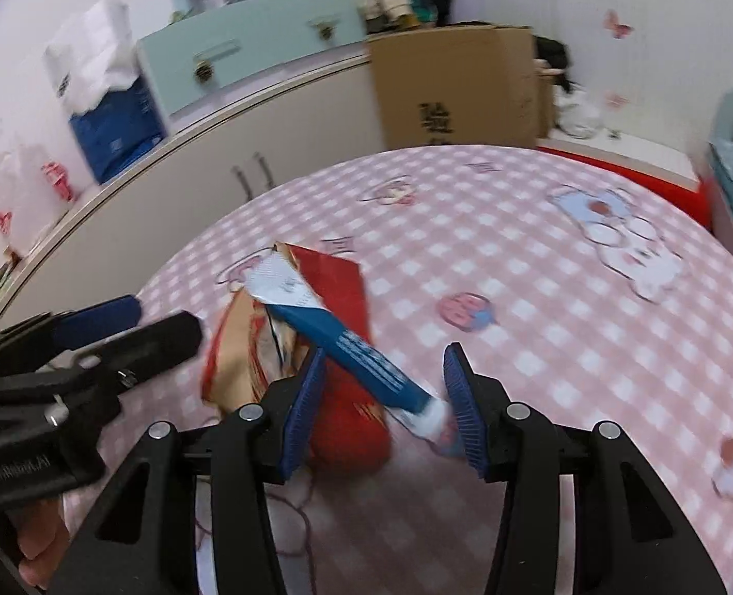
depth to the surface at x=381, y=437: 5 in
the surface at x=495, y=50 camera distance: 22 in
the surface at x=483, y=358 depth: 6 in
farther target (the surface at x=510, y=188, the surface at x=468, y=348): The surface at x=510, y=188
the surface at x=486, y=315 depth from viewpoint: 7 in
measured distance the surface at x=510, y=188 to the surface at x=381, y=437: 9 in
